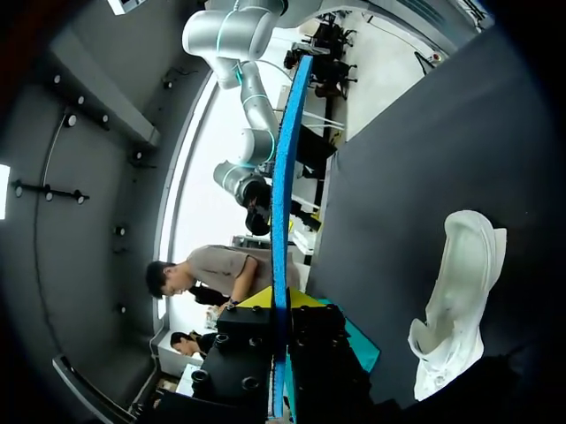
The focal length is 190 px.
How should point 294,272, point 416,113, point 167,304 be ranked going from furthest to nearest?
point 167,304
point 294,272
point 416,113

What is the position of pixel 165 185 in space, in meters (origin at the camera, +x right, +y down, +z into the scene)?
(-1.851, -0.489, 2.553)

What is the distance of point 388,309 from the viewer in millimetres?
337

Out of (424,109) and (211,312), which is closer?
(424,109)

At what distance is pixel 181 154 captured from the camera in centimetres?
266.4

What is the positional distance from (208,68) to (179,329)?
5.33 meters

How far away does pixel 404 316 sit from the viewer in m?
0.28

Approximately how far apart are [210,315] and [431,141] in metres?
3.67

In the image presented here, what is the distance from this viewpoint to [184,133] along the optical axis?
263.8 centimetres

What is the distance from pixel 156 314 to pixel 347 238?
3354mm

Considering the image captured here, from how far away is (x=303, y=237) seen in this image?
2.54 m

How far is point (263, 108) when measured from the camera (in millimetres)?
545

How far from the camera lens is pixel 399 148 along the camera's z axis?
15.56 inches

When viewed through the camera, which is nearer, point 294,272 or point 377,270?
point 377,270

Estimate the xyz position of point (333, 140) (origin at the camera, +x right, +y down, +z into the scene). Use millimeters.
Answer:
(939, -1380, 3083)

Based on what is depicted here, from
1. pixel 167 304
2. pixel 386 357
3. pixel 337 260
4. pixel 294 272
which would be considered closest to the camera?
pixel 386 357

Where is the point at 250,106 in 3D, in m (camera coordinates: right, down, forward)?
(-0.105, -0.373, 0.549)

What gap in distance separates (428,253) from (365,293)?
0.23 m

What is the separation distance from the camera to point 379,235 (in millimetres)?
446

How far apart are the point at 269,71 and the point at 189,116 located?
1.97 metres

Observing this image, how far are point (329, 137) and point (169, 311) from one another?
461.6 centimetres

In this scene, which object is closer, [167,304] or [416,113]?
[416,113]

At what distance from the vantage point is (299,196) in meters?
3.14
